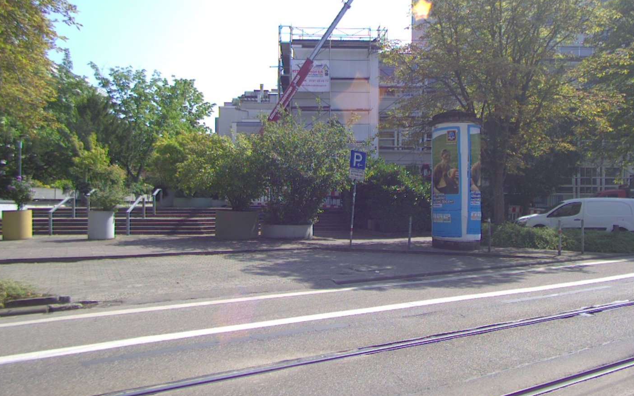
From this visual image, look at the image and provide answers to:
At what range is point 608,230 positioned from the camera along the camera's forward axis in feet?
49.9

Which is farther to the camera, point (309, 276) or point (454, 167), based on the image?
point (454, 167)

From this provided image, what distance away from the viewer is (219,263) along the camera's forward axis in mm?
10960

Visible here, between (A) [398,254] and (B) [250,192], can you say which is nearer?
(A) [398,254]

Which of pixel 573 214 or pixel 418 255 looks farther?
pixel 573 214

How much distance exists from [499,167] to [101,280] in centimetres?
1346

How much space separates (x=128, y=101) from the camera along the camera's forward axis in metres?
44.4

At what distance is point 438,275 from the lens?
10.0 m

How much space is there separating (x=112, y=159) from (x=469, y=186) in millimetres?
26477

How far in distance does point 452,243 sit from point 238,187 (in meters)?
7.46

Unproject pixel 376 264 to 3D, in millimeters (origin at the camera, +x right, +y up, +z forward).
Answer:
(1502, -1615, 11210)

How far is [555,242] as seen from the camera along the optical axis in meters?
13.6

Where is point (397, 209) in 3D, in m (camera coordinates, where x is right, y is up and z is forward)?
(3.47, -0.47, 19.15)

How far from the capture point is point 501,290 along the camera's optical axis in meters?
8.04

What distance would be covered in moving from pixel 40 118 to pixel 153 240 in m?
7.01

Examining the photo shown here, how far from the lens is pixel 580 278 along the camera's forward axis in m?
9.21

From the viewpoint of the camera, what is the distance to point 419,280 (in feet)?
30.5

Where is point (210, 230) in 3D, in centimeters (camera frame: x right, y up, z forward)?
(-441, -129, 1838)

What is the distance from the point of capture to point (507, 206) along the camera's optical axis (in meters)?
24.3

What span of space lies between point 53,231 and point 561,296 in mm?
17894

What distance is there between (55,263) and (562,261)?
13.2 metres

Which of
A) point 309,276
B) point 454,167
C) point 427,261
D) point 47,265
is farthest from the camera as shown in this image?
point 454,167

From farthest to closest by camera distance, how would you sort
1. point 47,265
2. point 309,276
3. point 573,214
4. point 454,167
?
1. point 573,214
2. point 454,167
3. point 47,265
4. point 309,276
